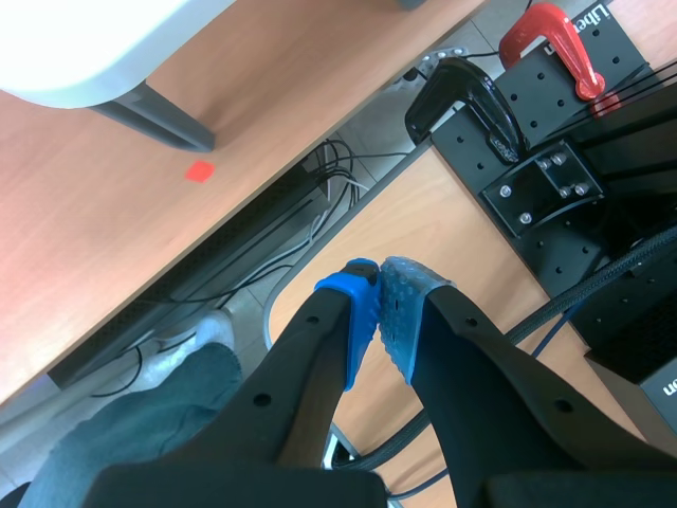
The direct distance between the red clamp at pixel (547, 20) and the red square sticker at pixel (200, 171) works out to 339 millimeters.
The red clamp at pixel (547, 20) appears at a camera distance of 352 millimeters.
